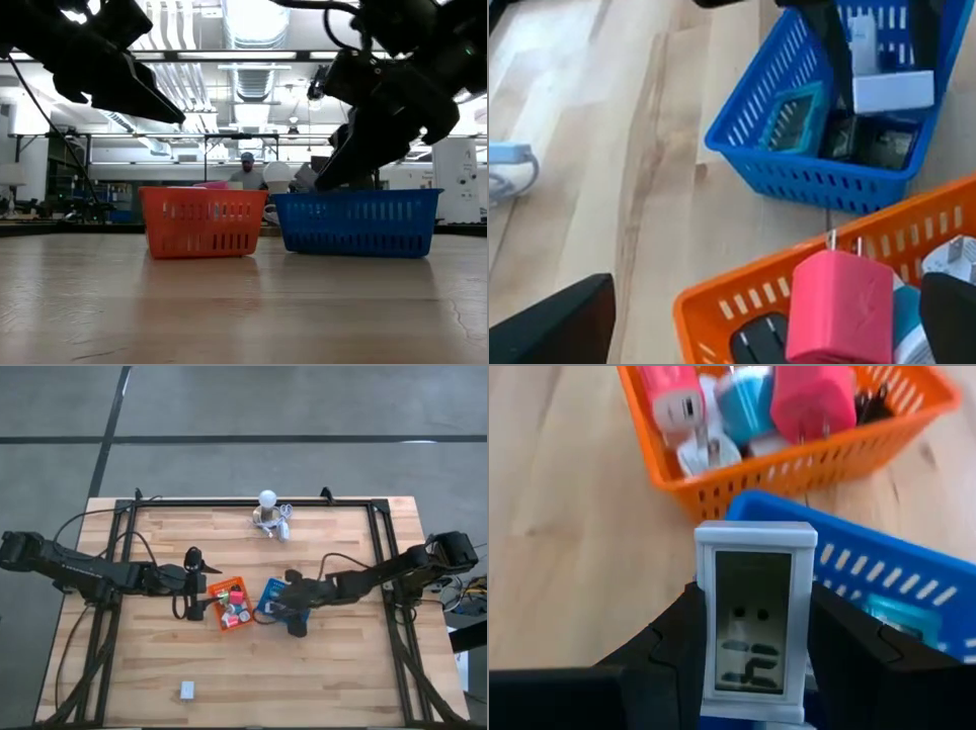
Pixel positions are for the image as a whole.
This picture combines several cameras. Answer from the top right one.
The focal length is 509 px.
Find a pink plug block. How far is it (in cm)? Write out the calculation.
Pixel: (837, 307)
Edges: (791, 306), (894, 311)
Apparent size = √((894 − 791)² + (311 − 306)²) = 103 px
Real size ≈ 3.8 cm
Distance from the camera = focal length × real size / apparent size = 509 × 3.8 / 103 = 18.8 cm
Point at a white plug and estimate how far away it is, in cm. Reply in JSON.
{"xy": [964, 264], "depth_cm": 20.9}
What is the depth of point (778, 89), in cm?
32.0
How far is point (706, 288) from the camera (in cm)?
21.8
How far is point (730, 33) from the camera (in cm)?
43.7
